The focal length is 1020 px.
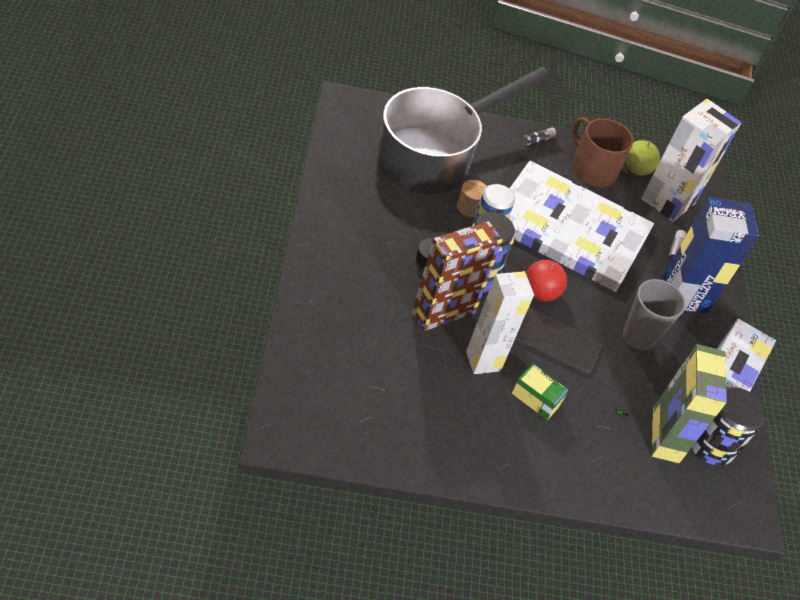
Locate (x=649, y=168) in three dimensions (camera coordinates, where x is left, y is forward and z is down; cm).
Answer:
(-45.3, 185.8, -23.9)

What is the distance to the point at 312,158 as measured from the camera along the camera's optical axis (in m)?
1.78

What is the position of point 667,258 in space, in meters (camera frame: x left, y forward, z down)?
(-0.464, 1.775, -0.072)

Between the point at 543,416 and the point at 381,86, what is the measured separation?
173.5 centimetres

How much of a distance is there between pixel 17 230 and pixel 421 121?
1168 mm

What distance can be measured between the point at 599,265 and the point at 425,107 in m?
0.42

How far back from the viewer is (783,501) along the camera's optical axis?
2377 millimetres

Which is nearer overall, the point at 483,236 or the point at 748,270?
the point at 483,236

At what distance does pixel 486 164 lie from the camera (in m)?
1.84

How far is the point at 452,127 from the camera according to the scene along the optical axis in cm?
184.5

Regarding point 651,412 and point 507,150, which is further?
point 507,150

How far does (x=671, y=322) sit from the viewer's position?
5.153 feet

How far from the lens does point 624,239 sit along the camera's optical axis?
5.753 ft

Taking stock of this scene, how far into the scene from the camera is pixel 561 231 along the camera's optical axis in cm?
174.0

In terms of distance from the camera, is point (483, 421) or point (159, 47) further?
point (159, 47)

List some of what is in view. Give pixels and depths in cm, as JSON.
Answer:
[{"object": "box", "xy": [712, 252], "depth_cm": 159.2}]

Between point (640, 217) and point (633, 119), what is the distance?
56.57 inches

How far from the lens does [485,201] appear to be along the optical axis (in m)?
1.60
